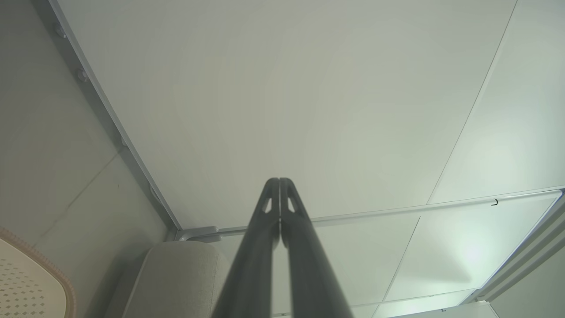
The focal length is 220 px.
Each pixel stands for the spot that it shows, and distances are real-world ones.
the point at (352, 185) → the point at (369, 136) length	0.22 m
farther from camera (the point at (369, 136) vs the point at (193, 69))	the point at (369, 136)
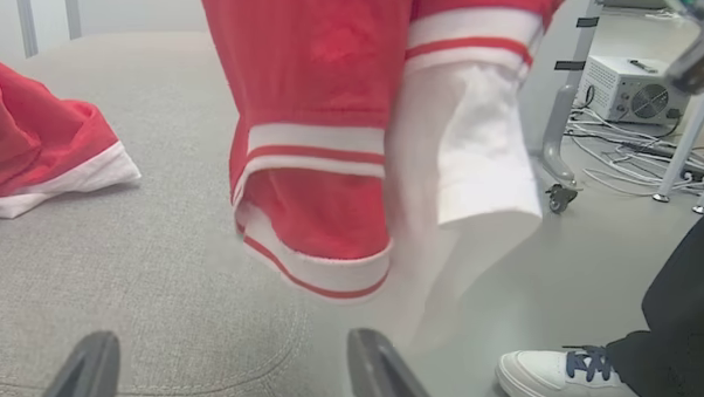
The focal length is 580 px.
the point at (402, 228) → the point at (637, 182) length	1.44 m
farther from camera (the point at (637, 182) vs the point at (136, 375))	the point at (637, 182)
